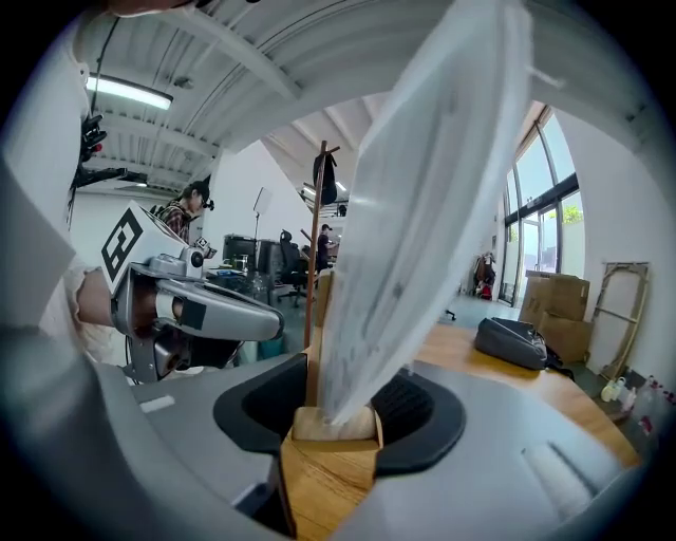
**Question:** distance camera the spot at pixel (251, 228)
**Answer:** Its depth is about 286.4 cm.

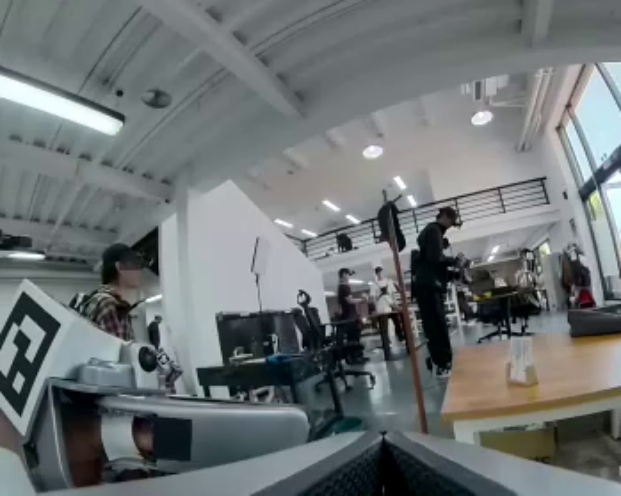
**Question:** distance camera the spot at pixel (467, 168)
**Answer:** Its depth is about 626.3 cm.

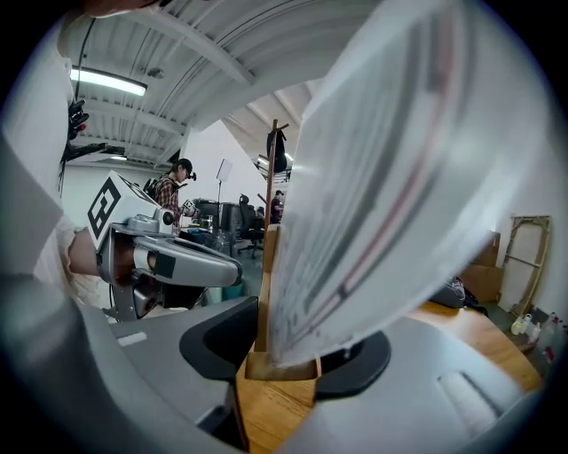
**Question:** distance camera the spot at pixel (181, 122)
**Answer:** Its depth is about 193.8 cm.

